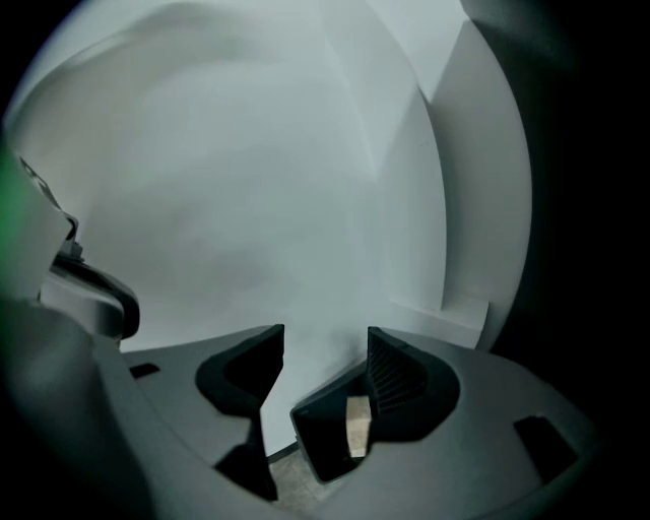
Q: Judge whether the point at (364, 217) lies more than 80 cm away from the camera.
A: no
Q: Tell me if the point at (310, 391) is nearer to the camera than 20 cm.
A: no
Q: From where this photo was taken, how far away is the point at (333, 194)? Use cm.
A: 27.6
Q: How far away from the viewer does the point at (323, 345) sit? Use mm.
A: 302
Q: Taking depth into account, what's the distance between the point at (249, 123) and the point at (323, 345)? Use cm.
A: 42.8
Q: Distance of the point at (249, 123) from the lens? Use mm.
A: 173
